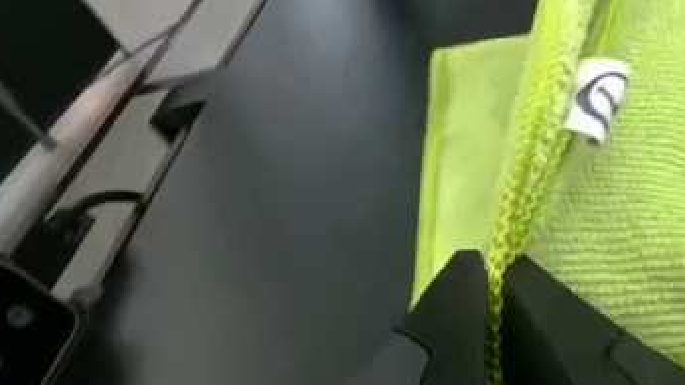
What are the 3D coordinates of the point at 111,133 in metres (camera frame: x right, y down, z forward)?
(-0.785, -0.207, 2.305)

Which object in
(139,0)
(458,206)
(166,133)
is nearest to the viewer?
(458,206)

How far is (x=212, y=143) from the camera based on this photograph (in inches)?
11.84

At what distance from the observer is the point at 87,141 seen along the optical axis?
7.679ft

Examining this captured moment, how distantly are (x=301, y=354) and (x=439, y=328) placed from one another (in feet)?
0.43

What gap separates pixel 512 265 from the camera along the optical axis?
0.310 ft

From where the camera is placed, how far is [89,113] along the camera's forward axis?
2.48 metres

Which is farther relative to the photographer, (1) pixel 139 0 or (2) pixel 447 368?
(1) pixel 139 0

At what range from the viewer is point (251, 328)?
0.707 feet

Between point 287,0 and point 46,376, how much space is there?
227mm

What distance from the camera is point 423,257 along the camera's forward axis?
0.646ft

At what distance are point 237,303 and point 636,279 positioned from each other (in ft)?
0.47

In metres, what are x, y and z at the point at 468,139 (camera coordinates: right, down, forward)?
(0.044, -0.018, 0.218)

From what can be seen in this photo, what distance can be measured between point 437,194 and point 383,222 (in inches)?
0.85

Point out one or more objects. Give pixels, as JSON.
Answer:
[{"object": "small white label", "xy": [597, 103]}]

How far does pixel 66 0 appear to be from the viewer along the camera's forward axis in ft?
8.42

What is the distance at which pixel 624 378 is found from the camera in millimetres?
61

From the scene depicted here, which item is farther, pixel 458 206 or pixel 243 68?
pixel 243 68
